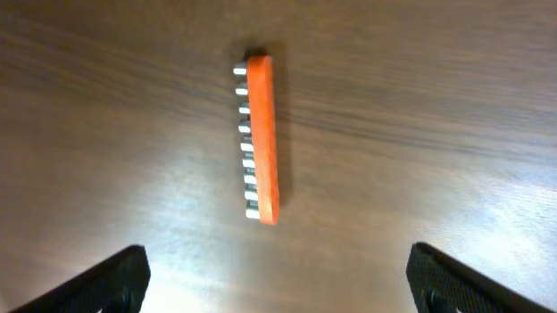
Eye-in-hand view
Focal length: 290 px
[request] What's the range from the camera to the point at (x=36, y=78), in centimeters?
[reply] The depth is 22.8 cm.
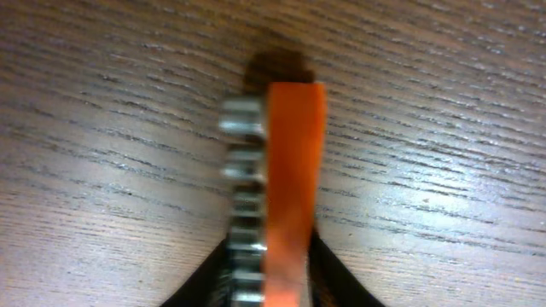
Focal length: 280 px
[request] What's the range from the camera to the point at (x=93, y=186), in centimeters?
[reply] The depth is 8.3 cm.
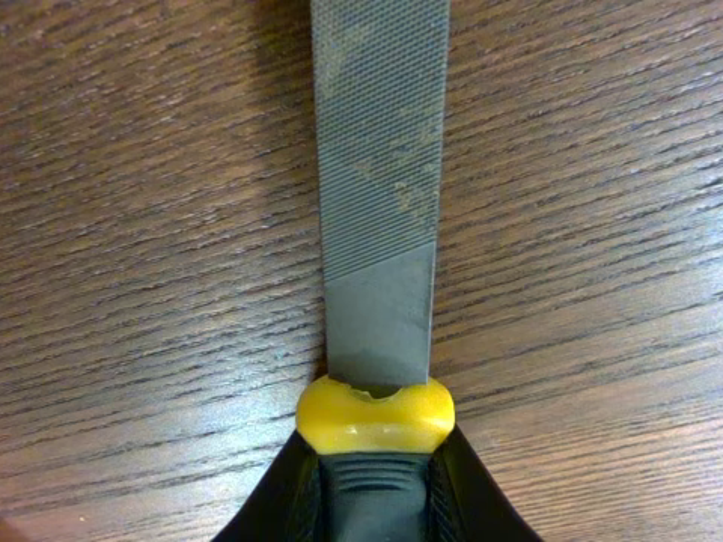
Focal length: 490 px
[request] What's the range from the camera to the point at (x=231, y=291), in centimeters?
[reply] The depth is 8.5 cm.
